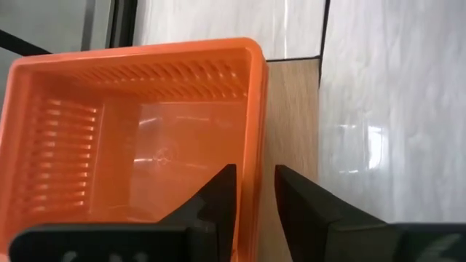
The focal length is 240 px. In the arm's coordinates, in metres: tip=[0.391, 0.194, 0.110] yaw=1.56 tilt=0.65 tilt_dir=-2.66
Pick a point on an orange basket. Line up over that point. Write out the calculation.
Orange basket: pixel (145, 131)
Going straight down, the gripper lands at: (256, 174)
Gap right in the image ≈ -0.093 m
Gap up in the image ≈ 0.034 m
Image right, in the arm's axes = (cos(yaw), sin(yaw)) = (cos(1.56), sin(1.56)) = (0.011, 1.000)
Image up, in the arm's axes = (-sin(yaw), cos(yaw)) = (-1.000, 0.011)
Move = gap right · image right + gap up · image up = -0.093 · (0.011, 1.000) + 0.034 · (-1.000, 0.011) = (-0.035, -0.093) m
New position = tip + move = (0.391, 0.194) + (-0.035, -0.093) = (0.356, 0.101) m
Distance to move = √((-0.035)² + (-0.093)²) = 0.099 m
Lined up before moving (within 0.02 m)? 0.099 ≥ 0.02, so no
